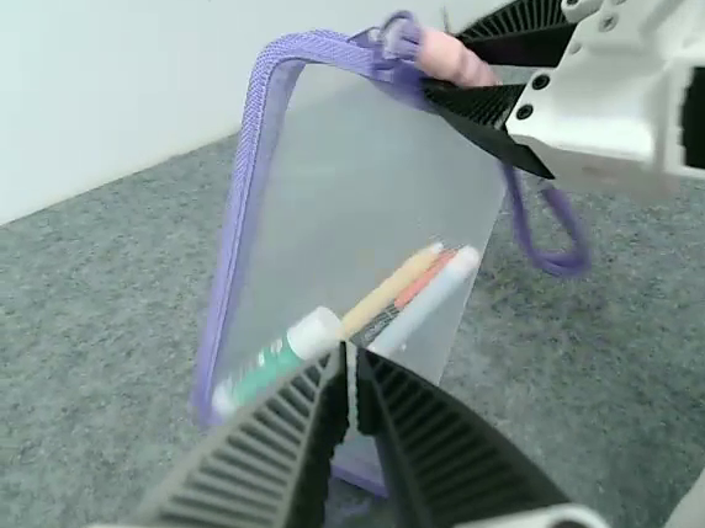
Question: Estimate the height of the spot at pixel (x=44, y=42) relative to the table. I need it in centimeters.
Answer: It's 12.6 centimeters up.

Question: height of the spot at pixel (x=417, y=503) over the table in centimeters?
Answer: It's 21.8 centimeters up.

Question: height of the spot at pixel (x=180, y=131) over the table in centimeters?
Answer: It's 1.9 centimeters up.

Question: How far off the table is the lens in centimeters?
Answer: The camera is at 30.1 centimeters.

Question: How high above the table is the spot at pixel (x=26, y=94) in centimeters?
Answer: Its height is 9.4 centimeters.

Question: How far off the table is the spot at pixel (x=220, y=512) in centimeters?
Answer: It's 22.0 centimeters up.

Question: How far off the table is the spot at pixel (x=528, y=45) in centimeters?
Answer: It's 21.7 centimeters up.

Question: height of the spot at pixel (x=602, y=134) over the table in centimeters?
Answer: Its height is 21.8 centimeters.

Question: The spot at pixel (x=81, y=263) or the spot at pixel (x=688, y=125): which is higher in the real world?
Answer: It's the spot at pixel (x=688, y=125).

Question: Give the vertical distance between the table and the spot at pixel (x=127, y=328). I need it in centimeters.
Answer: Its height is 0.0 centimeters.

